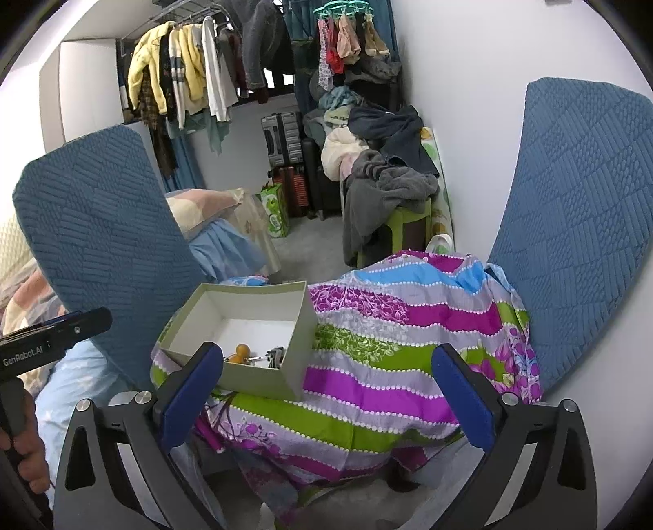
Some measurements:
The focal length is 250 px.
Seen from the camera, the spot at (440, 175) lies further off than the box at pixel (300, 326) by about 58.2 centimeters.
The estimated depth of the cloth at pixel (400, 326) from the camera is 47.3 centimeters.
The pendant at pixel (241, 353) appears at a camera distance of 43.9 centimeters.
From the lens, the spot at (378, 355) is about 42.7 centimeters away.
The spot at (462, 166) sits 75.9 centimeters from the camera.
